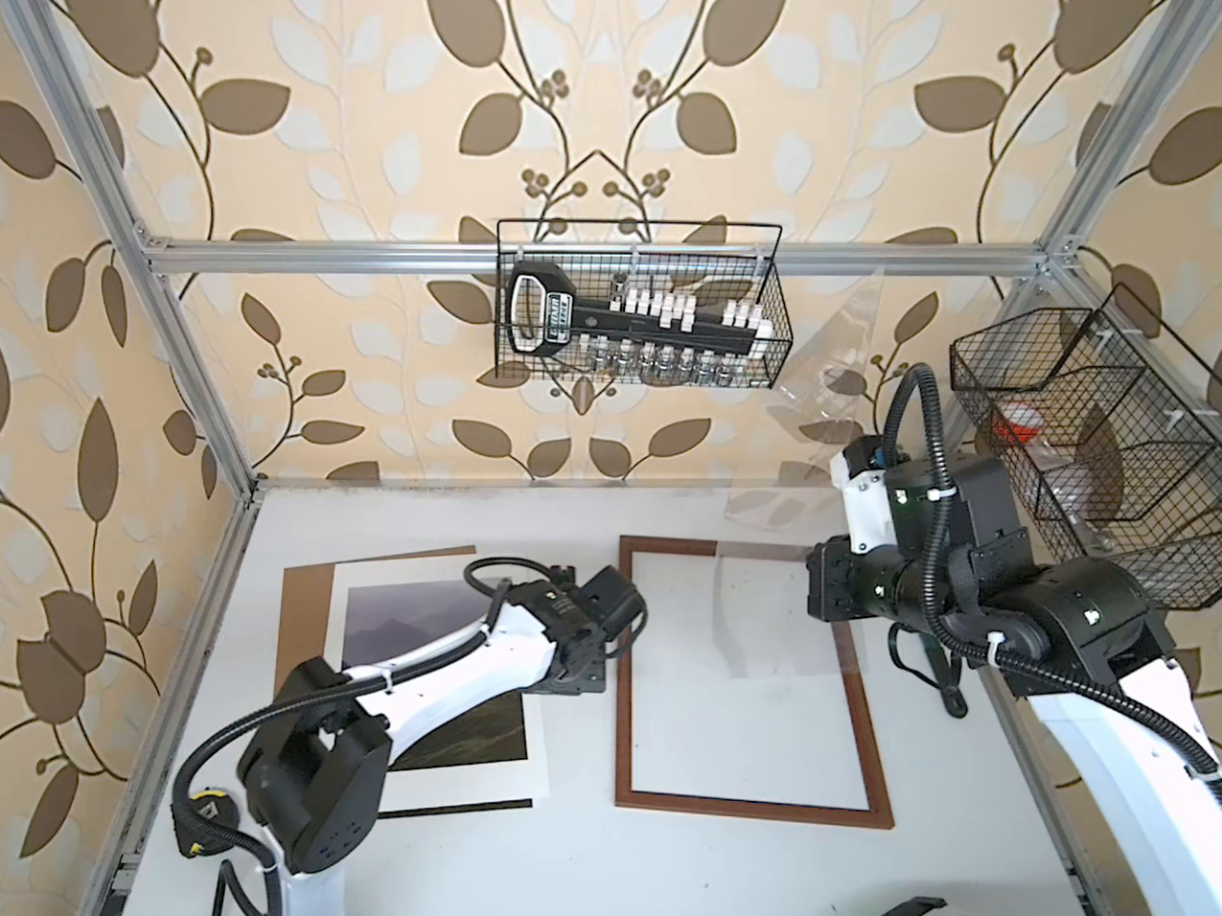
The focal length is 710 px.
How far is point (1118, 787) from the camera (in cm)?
40.2
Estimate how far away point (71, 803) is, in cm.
83.1
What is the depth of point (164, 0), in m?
0.742
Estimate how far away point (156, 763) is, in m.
0.962
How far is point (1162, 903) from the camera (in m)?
0.403
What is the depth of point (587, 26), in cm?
75.3
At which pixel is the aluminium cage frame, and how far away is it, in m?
(1037, 265), 0.929 m
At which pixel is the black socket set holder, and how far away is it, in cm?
(544, 313), 86.4 cm
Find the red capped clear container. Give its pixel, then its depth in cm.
(1018, 418), 89.4 cm
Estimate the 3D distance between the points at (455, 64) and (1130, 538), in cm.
89.7
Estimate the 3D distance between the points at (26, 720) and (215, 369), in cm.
57.2
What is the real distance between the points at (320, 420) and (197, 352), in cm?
20.2
